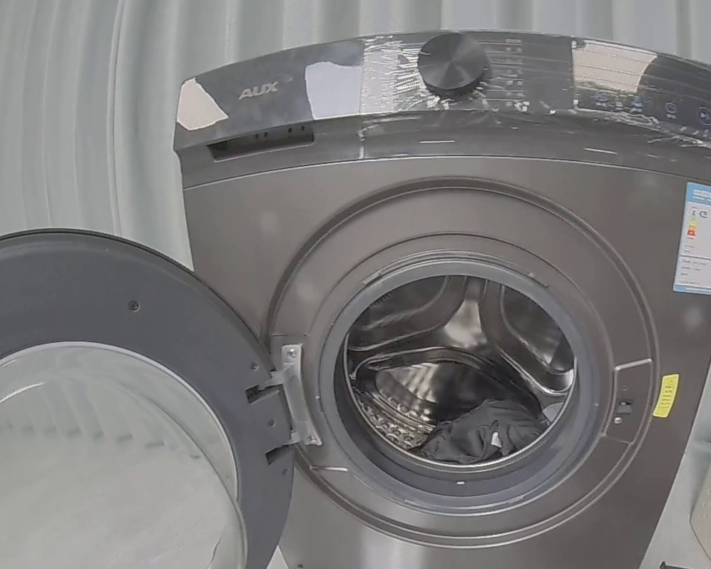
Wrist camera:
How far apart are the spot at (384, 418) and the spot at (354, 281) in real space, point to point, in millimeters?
397 mm.
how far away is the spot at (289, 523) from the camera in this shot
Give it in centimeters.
48.9 cm.
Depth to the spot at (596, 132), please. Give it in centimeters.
28.2 cm.
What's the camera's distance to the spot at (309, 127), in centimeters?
36.4 cm.
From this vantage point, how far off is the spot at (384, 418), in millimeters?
689 mm.
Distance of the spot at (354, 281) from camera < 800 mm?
Yes.
